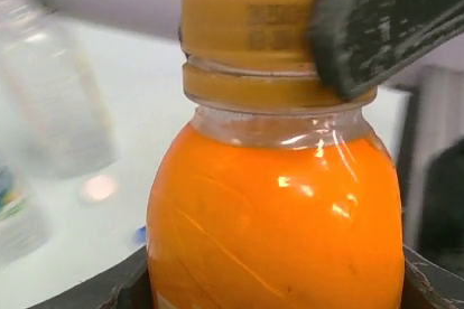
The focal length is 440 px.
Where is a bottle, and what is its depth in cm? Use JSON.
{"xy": [275, 251], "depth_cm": 8.3}
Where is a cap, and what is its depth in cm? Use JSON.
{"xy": [246, 43], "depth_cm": 7.5}
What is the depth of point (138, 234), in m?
0.526
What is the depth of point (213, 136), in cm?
9.0
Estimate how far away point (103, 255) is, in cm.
50.9
